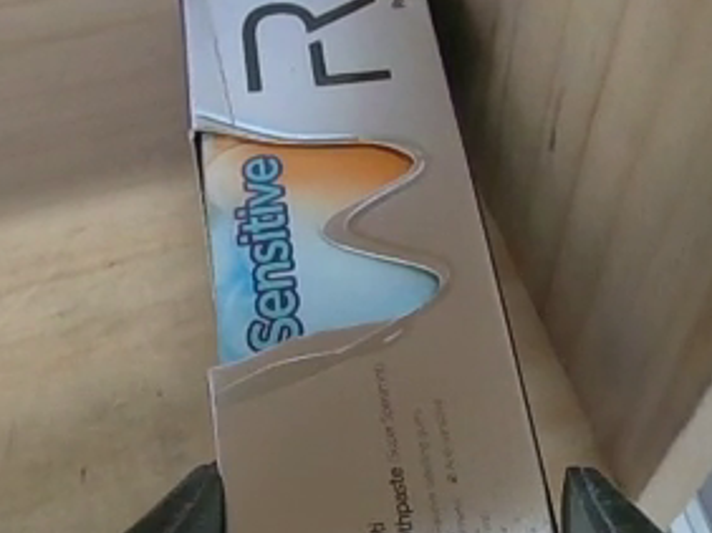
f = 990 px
Query: I want to know how far the spot at pixel (660, 339) is from the camera. (in centimetres)
Result: 14.9
Query: What's the range from the camera to the spot at pixel (448, 241) in centimetres?
Result: 16.3
Query: Quick one: the spot at pixel (440, 36) or the spot at pixel (405, 387), which is farther out from the camera?
Result: spot at pixel (440, 36)
